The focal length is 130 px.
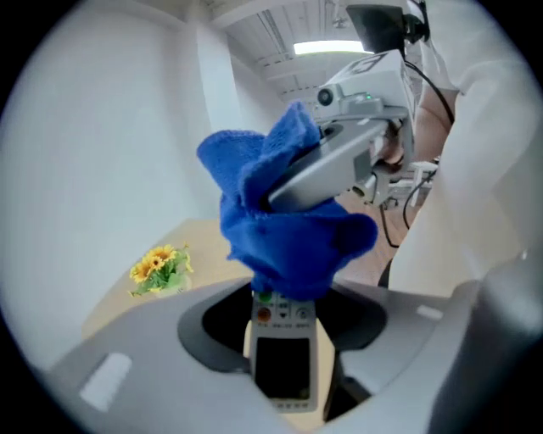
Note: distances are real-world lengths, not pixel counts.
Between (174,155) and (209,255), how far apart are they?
2.564 feet

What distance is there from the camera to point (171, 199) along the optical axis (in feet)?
2.427

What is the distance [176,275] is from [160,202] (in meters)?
0.645

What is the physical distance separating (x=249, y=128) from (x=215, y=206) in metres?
1.257

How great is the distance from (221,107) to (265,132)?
1.401 metres

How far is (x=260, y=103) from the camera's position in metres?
1.790

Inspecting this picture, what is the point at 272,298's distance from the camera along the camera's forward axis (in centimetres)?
7.6

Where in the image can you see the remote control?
(284, 364)

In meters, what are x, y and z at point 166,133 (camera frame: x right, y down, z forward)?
(-0.728, -0.553, 0.636)

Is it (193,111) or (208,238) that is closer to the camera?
(208,238)

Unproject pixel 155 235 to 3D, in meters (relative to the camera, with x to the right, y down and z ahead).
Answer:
(-0.731, 0.131, 0.626)

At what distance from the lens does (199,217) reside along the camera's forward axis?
97.3cm

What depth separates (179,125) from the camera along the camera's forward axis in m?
0.710

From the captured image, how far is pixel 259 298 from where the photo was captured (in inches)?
3.03

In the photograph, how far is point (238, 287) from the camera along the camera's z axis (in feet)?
0.227

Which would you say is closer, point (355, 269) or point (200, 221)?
point (200, 221)

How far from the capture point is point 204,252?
1.562ft

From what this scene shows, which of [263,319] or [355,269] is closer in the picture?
[263,319]
